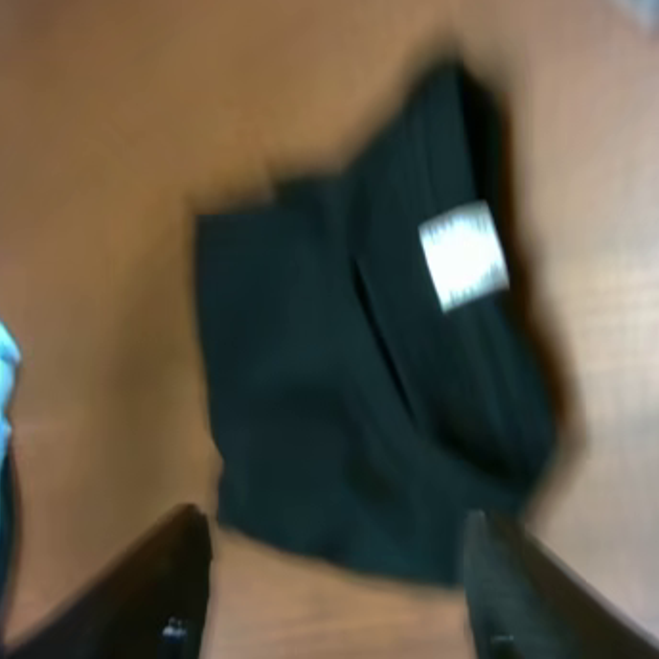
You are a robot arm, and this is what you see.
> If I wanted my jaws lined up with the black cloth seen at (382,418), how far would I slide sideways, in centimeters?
2.2 cm right.
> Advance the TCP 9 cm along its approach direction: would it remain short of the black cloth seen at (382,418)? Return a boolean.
True
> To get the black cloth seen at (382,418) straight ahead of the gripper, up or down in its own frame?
Down.
